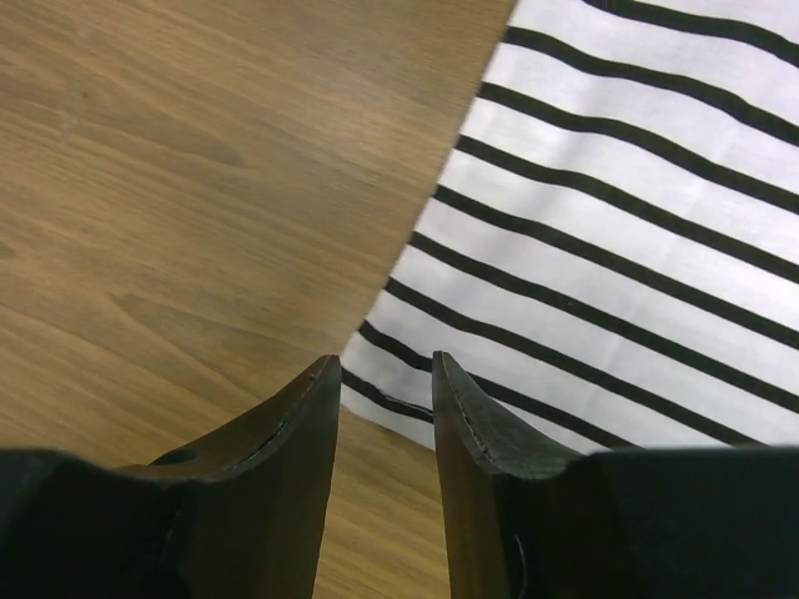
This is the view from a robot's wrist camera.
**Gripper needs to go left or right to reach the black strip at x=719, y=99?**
right

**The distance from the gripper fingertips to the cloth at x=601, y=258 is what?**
8.2 cm

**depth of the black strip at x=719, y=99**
15.3 cm

